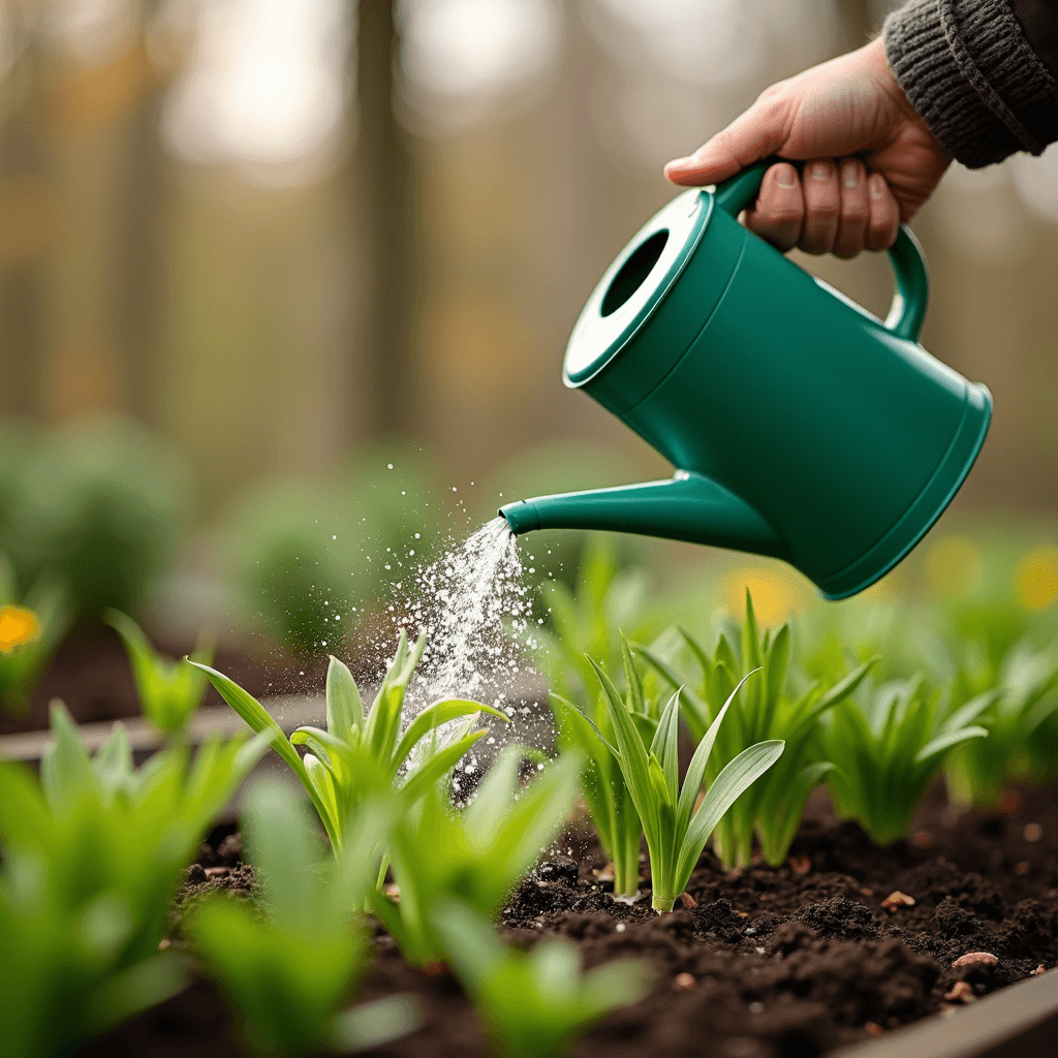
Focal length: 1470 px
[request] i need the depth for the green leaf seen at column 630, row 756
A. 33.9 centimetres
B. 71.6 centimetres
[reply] B. 71.6 centimetres
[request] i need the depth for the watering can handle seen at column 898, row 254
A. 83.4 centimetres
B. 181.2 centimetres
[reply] A. 83.4 centimetres
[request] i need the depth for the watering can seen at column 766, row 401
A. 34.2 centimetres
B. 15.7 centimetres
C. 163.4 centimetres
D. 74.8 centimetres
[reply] D. 74.8 centimetres
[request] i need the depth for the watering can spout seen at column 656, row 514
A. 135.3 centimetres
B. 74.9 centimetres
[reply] B. 74.9 centimetres
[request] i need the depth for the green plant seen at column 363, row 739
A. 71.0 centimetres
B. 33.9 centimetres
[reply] A. 71.0 centimetres
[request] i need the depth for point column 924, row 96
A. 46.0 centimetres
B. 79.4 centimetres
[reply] B. 79.4 centimetres
